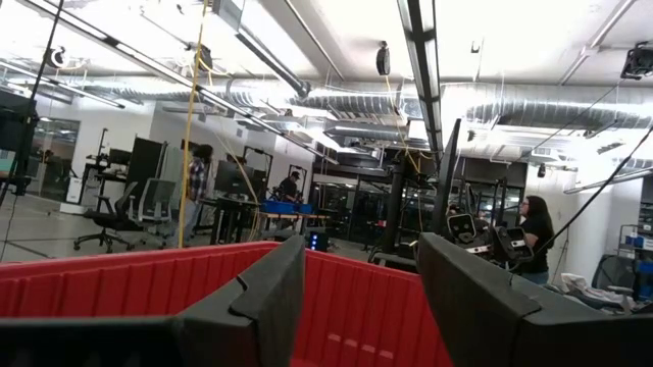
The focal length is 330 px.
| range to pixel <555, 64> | 3.25 m |
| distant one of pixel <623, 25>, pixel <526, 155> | pixel <526, 155> |
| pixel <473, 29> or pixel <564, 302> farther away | pixel <473, 29> |
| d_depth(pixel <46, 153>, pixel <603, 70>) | 1.86 m |
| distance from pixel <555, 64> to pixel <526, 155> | 2.15 m |
